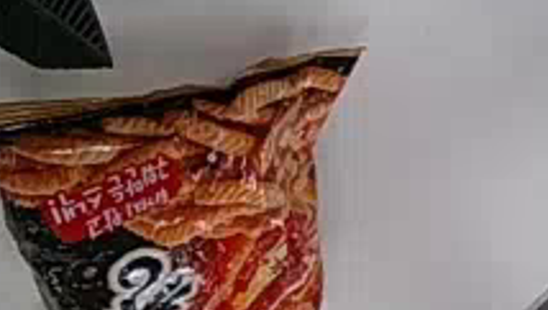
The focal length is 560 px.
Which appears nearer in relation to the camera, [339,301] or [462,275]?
[339,301]

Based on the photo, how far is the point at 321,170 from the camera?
0.34m

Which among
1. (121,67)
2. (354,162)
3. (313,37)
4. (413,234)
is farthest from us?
(413,234)

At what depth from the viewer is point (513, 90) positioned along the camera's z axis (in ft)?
1.25

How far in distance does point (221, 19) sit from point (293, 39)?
0.04 m

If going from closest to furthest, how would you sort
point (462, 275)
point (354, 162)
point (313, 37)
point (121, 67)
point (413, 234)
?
point (121, 67) → point (313, 37) → point (354, 162) → point (413, 234) → point (462, 275)

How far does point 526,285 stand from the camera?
55.2cm

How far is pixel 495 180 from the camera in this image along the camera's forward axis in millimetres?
429

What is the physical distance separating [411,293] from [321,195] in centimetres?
16.6

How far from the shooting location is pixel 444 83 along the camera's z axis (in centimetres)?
34.9

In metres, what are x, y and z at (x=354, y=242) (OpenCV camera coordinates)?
(0.057, 0.062, 0.389)

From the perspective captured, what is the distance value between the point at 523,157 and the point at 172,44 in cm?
30.1

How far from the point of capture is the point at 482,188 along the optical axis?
0.43m

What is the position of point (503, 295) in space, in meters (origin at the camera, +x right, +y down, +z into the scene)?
(0.231, 0.142, 0.538)

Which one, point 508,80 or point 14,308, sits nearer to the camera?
point 14,308

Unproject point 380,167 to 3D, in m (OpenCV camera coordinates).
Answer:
(0.070, 0.009, 0.362)

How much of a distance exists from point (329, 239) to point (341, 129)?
86mm

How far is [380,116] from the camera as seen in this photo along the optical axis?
339mm

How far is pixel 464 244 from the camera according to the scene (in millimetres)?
457

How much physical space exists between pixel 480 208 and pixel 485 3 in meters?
0.18

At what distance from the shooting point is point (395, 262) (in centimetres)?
42.5

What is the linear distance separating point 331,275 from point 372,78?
15.3 centimetres

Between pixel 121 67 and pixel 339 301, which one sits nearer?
pixel 121 67
